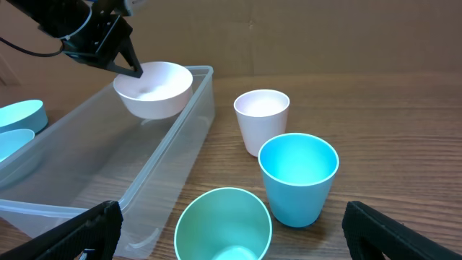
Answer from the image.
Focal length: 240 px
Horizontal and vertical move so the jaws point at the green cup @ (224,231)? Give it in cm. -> Left 0.5 cm, down 11.6 cm.
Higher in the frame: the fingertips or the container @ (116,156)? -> The container @ (116,156).
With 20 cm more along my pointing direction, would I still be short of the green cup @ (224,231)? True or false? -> False.
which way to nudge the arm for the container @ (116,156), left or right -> Left.
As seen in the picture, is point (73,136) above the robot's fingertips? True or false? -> True.
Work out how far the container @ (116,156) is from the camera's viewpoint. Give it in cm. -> 41.0 cm.
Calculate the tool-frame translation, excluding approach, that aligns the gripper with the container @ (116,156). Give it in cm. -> Left 19.9 cm, down 14.3 cm.
